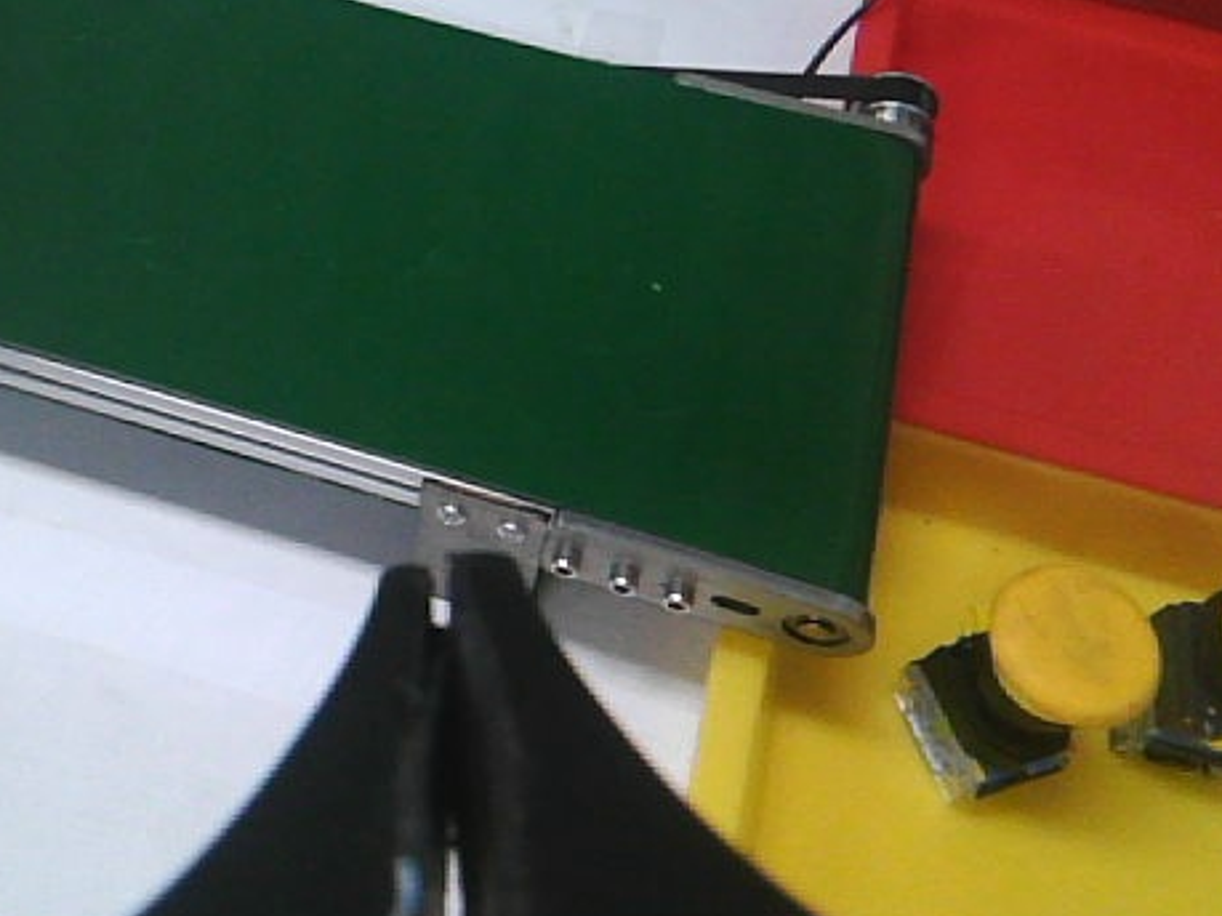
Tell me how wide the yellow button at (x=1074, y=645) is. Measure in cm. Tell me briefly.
Probably around 3.7 cm.
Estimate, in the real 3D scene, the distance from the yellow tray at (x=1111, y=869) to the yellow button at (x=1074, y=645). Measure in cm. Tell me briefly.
The distance is about 8.8 cm.
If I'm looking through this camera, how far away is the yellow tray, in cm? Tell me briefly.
Close to 34.7 cm.
